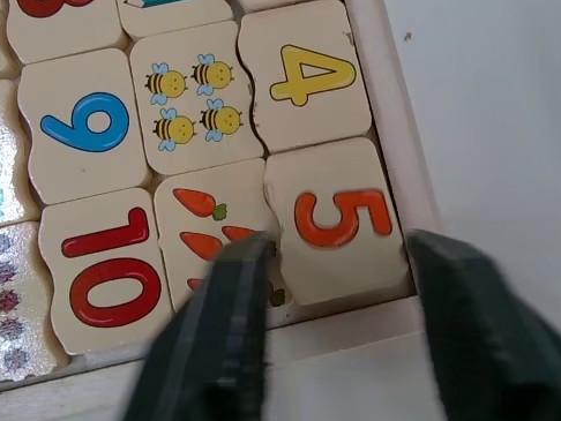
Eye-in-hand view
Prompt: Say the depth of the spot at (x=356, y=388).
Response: 10.5 cm

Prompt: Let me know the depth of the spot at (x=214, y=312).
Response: 7.0 cm

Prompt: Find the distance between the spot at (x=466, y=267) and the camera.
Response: 7.6 cm

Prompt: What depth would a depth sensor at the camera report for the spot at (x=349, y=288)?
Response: 10.1 cm

